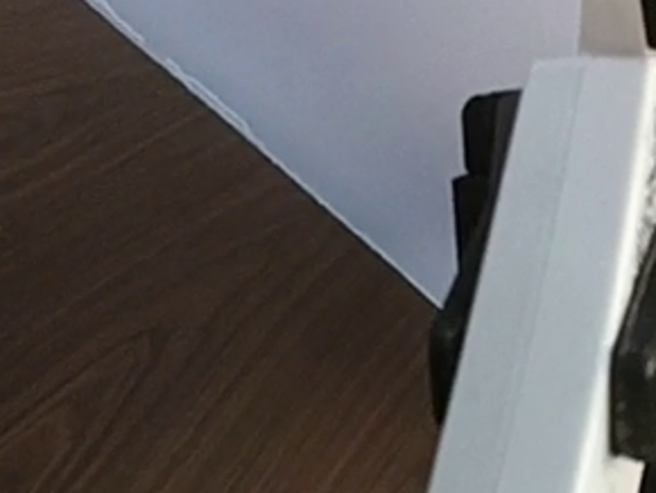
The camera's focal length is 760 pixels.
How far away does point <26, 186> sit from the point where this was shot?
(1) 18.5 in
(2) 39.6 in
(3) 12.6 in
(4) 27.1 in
1
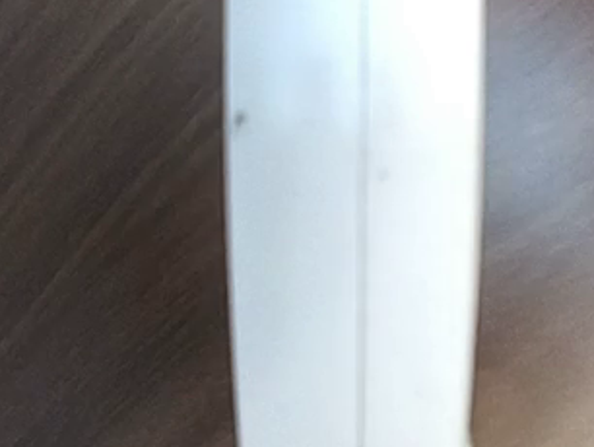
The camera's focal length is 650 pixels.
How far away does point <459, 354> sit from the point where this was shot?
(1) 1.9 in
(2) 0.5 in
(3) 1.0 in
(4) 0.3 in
1
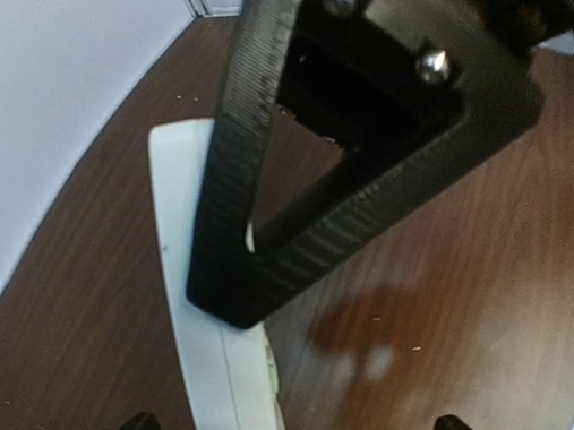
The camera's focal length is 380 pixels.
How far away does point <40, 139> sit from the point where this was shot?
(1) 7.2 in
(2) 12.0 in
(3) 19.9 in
3
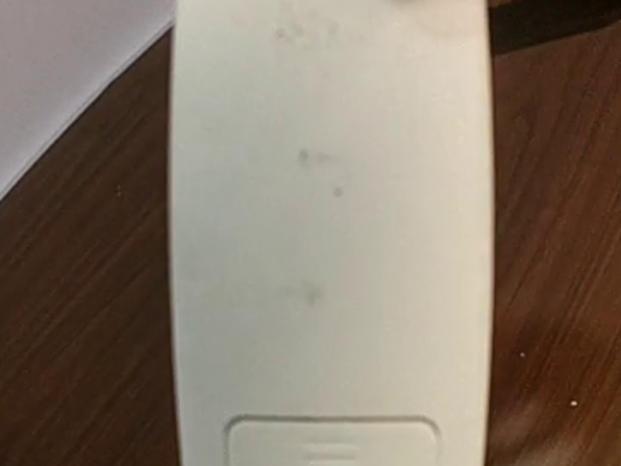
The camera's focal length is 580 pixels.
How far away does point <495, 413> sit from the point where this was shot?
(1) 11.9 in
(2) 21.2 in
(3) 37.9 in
1
